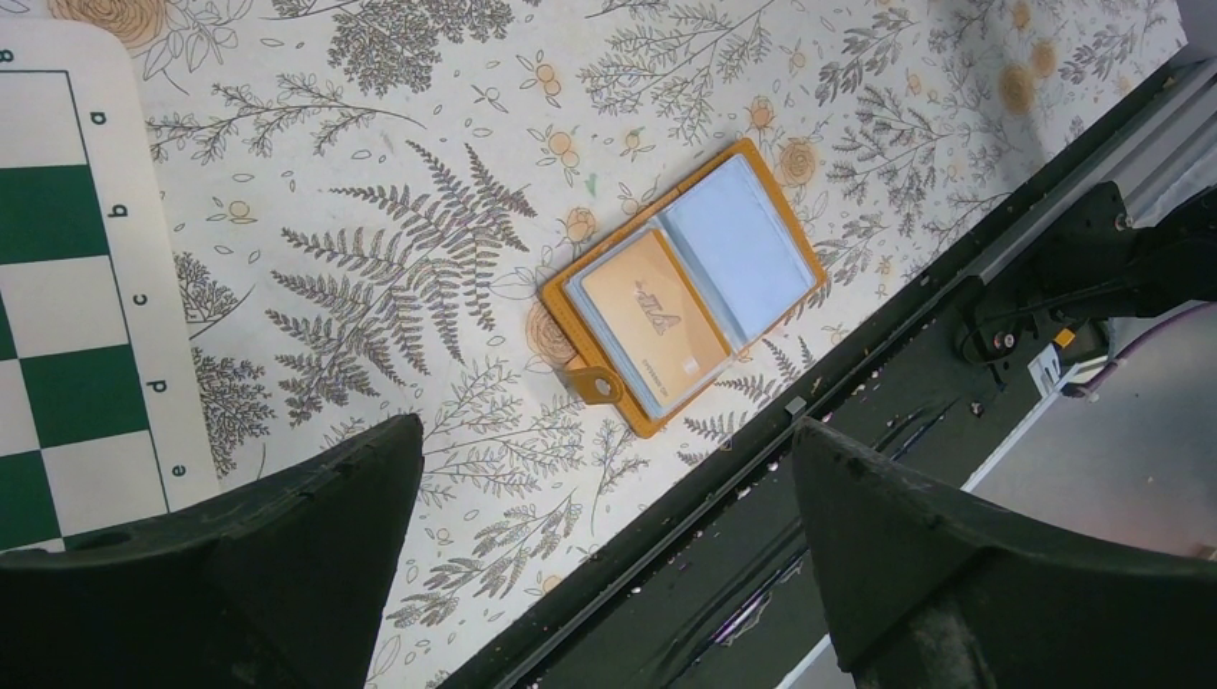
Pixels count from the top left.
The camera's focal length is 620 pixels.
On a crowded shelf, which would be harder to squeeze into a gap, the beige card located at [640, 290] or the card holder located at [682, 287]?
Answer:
The card holder.
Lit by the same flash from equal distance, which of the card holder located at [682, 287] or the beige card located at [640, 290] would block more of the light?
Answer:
The card holder.
